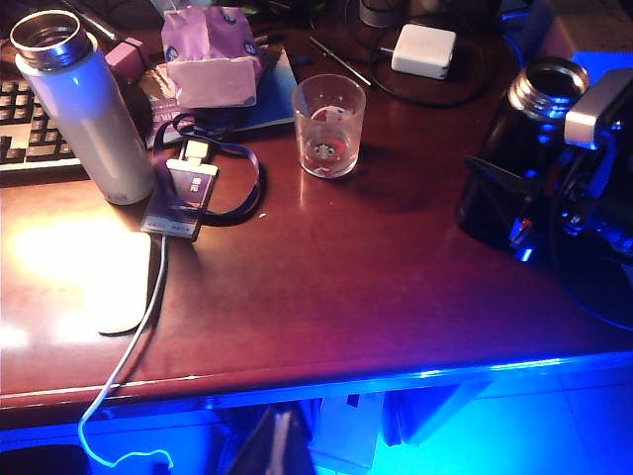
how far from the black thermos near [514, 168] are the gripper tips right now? 361 mm
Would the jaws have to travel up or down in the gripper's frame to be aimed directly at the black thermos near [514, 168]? Down
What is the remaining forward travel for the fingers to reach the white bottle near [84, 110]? 338 mm
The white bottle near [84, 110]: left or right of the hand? Left
